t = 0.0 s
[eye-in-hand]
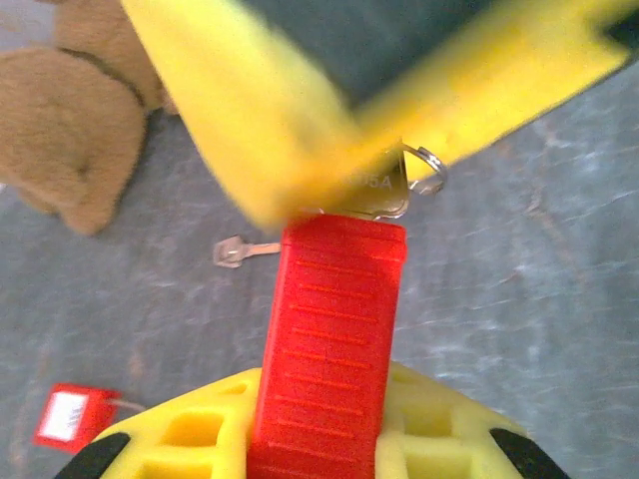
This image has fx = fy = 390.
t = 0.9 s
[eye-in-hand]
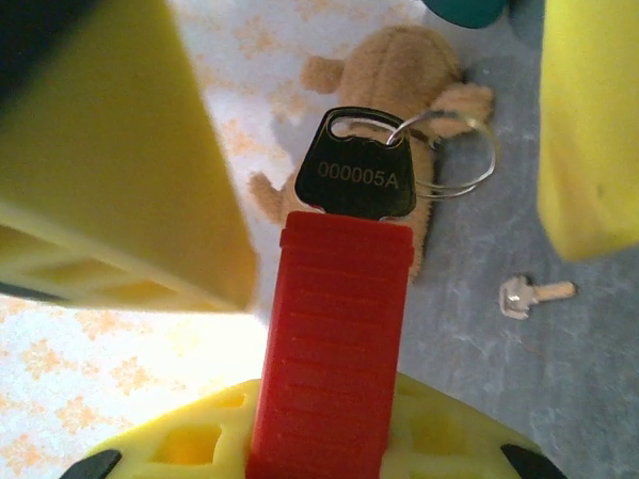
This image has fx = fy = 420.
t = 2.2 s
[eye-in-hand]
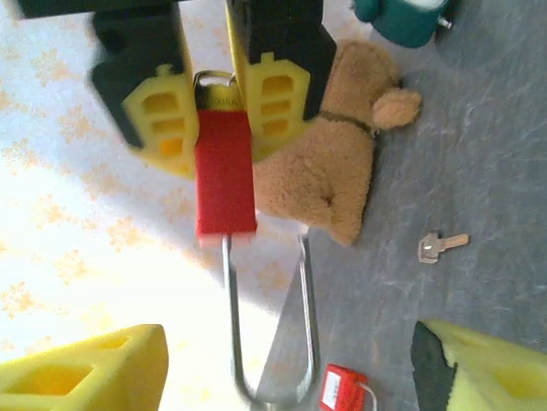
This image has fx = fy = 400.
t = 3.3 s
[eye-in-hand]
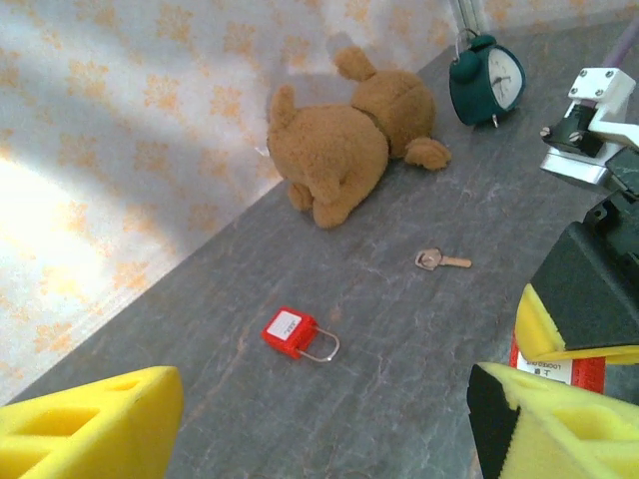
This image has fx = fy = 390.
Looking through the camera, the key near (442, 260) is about 36.7 centimeters away.
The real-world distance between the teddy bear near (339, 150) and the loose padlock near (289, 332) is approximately 21.4 centimeters.
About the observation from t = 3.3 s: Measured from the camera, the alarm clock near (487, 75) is 45.1 centimeters away.
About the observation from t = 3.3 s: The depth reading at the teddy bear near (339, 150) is 45.1 centimeters.
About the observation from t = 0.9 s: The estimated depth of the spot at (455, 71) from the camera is 37.1 centimeters.
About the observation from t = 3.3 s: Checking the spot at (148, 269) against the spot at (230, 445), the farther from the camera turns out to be the spot at (148, 269).
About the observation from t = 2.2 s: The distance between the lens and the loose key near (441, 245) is 28.3 centimeters.
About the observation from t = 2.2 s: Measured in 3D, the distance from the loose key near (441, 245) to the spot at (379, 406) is 13.2 centimeters.
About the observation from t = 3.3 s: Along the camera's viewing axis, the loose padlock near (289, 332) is 36.8 centimeters out.
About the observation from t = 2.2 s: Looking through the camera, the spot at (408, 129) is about 40.2 centimeters away.
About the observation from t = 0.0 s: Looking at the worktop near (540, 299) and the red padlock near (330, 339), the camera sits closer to the red padlock.
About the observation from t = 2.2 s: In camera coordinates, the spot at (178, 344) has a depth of 65.9 centimeters.
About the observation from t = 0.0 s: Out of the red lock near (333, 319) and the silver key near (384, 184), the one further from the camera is the silver key.
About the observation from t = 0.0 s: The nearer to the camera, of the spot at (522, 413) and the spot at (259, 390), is the spot at (259, 390).
